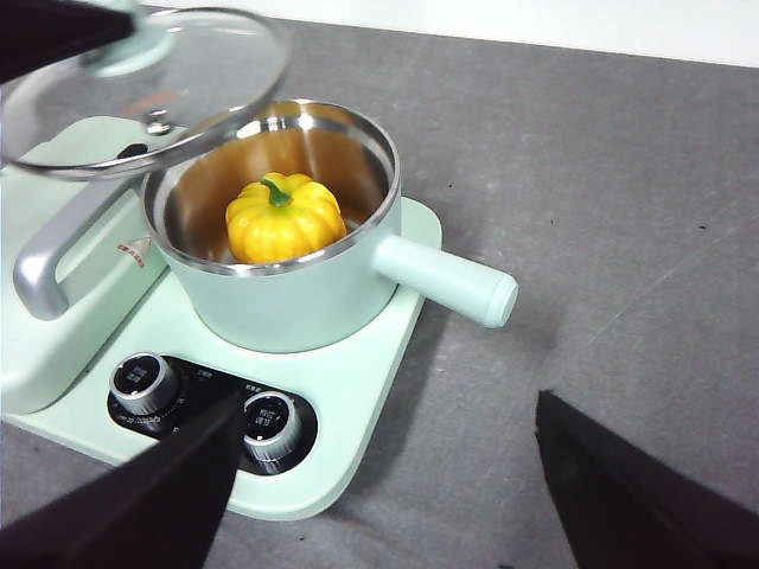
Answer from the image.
(1) Which way in the image, up or down, should the robot move the knob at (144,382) to put it at the lid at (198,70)?
Solution: Up
(2) Along the horizontal axis, is the knob to the left of the gripper?
Solution: Yes
(3) right or left: the lid position relative to gripper in the photo?
Solution: Left
